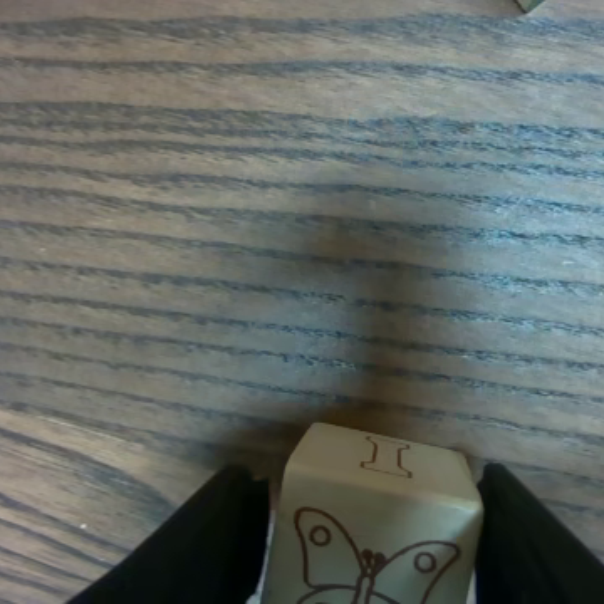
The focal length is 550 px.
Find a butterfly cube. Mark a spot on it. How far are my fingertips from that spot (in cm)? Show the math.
Where the fingertips would meet: pixel (344, 496), depth ≈ 9.5 cm
Butterfly cube: pixel (380, 509), depth ≈ 7.8 cm
Ahead = object depth - fingertip depth = 7.8 - 9.5 = -1.7 cm
Right of the fingertips ≈ 0.5 cm
Down from the fingertips ≈ -0.4 cm
Straight-line distance = √(ahead² + right² + down²) = √((-1.7)² + 0.5² + (-0.4)²) = 1.8 cm
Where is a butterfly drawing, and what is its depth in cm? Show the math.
Position in the image: (354, 576)
Opposite edges: (302, 555), (458, 555)
Apparent size = 458 - 302 = 156 px
Real size ≈ 2.3 cm
Depth = focal length × real size / apparent size = 550 × 2.3 / 156 = 8.1 cm
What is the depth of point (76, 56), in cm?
11.5
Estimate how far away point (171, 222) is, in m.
0.114
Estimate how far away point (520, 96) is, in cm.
10.7
